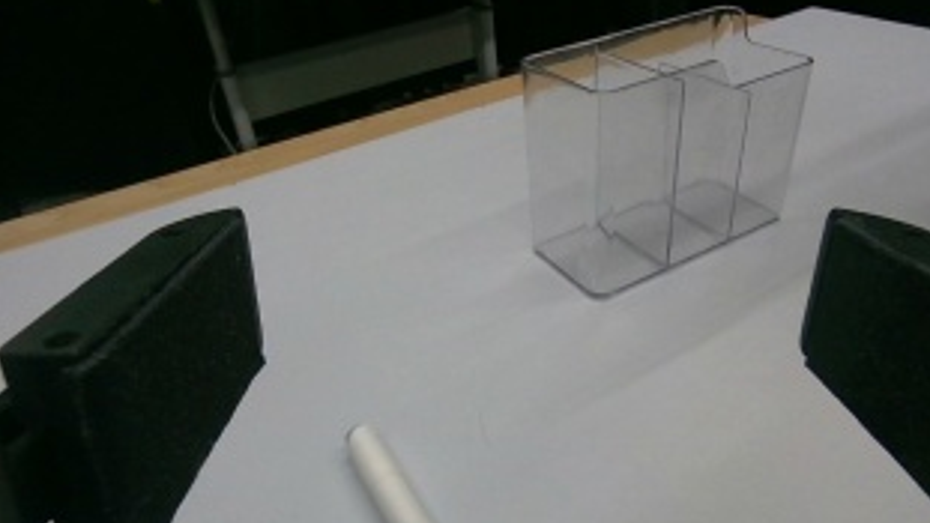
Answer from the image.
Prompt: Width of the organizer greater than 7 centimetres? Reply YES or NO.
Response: YES

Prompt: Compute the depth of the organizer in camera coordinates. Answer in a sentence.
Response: The organizer appears at a camera distance of 27 centimetres.

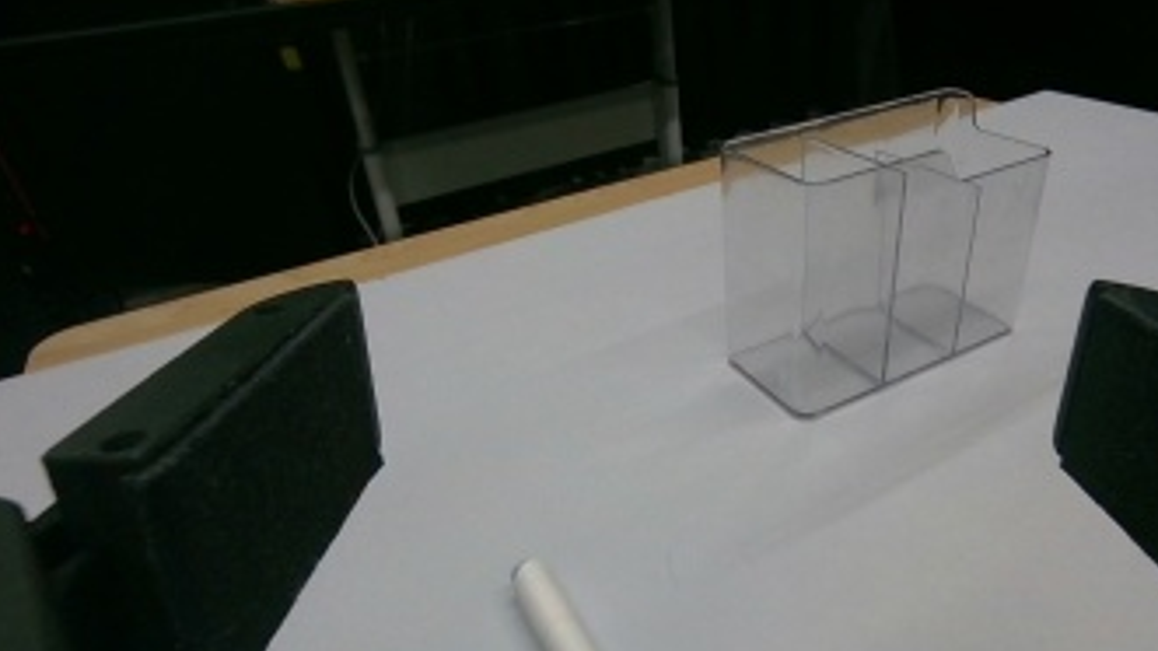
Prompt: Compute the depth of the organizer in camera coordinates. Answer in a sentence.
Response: The organizer appears at a camera distance of 28 centimetres.

